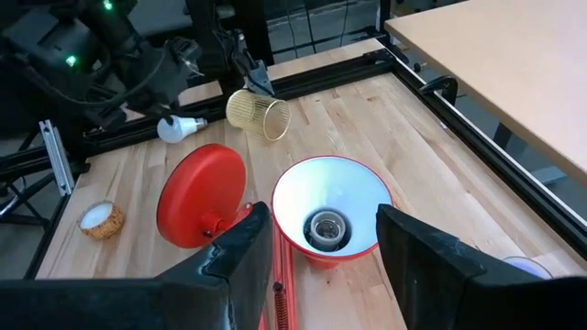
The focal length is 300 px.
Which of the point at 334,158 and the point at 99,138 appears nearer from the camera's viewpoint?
the point at 334,158

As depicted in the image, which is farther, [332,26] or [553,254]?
[332,26]

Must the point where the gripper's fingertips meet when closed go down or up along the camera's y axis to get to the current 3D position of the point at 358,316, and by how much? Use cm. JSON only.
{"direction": "down", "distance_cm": 15.4}

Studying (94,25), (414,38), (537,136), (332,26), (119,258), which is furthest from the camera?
(332,26)

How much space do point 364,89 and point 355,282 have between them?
442 mm

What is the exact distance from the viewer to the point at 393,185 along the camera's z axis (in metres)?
0.466

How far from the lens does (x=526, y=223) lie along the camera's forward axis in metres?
0.387

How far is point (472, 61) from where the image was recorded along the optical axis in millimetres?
708

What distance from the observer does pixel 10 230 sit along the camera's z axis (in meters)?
1.283

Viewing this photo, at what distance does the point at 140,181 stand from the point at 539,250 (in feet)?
2.113

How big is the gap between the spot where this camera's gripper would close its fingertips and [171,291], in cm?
7.7

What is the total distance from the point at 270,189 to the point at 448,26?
0.756 metres

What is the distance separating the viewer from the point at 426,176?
0.467 meters

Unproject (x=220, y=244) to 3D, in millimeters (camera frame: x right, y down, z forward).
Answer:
(-19, 19, 72)

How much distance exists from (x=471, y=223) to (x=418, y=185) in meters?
0.090

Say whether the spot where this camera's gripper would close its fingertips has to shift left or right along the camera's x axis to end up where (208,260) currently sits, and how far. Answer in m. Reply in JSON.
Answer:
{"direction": "left", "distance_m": 0.030}

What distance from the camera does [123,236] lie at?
0.482m

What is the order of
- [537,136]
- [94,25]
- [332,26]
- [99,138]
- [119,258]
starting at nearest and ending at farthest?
[94,25], [119,258], [537,136], [99,138], [332,26]

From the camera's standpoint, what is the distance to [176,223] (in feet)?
1.145

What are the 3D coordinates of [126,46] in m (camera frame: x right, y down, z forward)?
(-0.213, -0.150, 0.361)

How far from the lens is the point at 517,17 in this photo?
83.0 centimetres

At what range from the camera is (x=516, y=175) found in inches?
16.69

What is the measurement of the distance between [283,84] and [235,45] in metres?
0.161

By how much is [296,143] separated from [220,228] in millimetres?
242

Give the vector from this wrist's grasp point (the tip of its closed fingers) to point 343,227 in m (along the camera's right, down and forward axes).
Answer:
(0.042, 0.052, 0.240)

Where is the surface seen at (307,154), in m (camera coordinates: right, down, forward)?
(0.016, -0.025, 0.547)

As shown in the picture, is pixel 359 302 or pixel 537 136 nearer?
pixel 359 302
